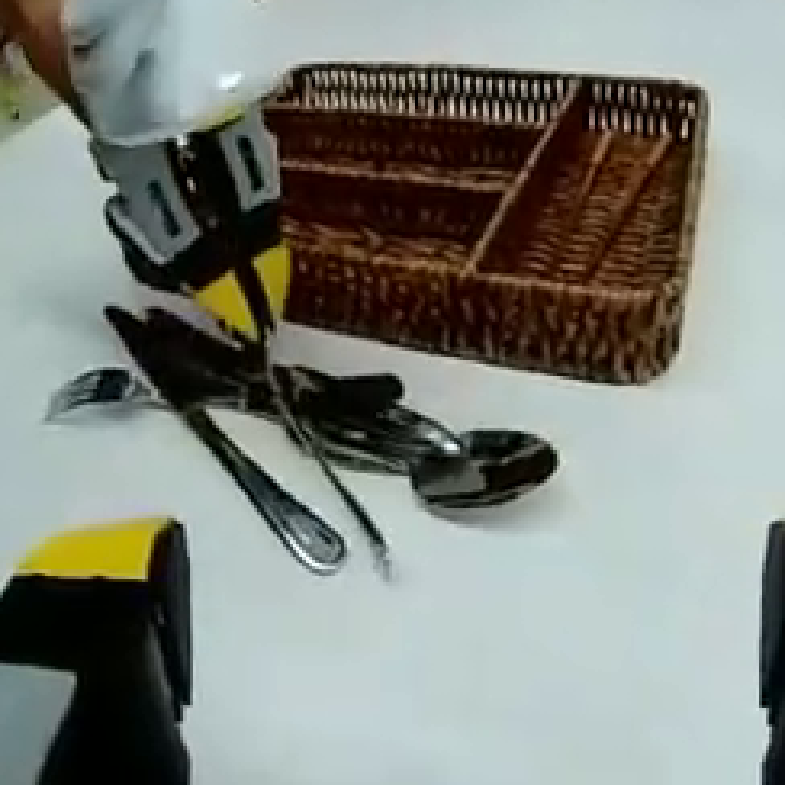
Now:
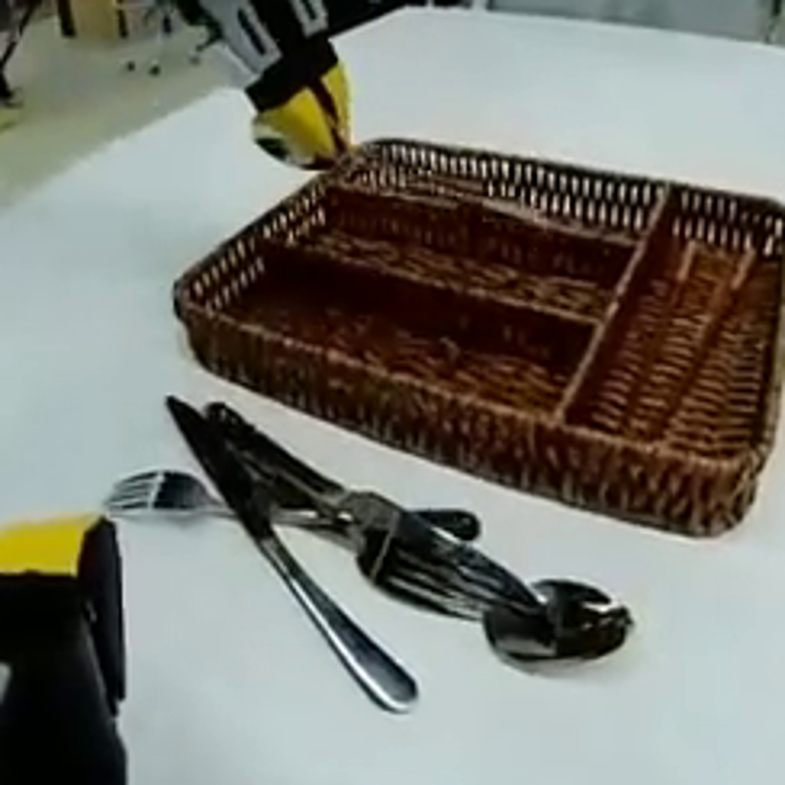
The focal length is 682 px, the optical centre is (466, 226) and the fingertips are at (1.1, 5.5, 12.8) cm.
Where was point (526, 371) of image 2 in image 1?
[446, 250]
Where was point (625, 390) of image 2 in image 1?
[544, 259]
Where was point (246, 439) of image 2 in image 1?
[181, 335]
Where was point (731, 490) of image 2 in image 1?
[649, 325]
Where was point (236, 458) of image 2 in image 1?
[171, 353]
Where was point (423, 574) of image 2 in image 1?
[349, 435]
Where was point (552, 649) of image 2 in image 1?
[478, 489]
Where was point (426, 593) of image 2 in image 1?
[352, 452]
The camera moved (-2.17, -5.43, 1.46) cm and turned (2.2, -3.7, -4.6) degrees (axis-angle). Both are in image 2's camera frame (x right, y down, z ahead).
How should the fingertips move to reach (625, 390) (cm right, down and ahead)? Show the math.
Match in image 1: (544, 259)
Lens distortion: too large to triangulate
Estimated depth ≈ 36.3 cm
Right of the camera ≈ 8.8 cm
Down from the camera ≈ 9.2 cm
From the fingertips = (right, down, depth) - fingertips = (8.8, 9.2, 36.3) - (1.1, 5.5, 12.8) = (7.7, 3.7, 23.5) cm
Would closing now pinch that exact spot? no
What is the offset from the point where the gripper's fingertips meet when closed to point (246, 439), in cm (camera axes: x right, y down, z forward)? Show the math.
Match in image 1: (181, 335)
Lens distortion: too large to triangulate
Estimated depth ≈ 34.3 cm
Right of the camera ≈ -12.0 cm
Down from the camera ≈ 11.6 cm
From the fingertips = (right, down, depth) - fingertips = (-12.0, 11.6, 34.3) - (1.1, 5.5, 12.8) = (-13.1, 6.1, 21.5) cm
Would closing now pinch that exact spot? no
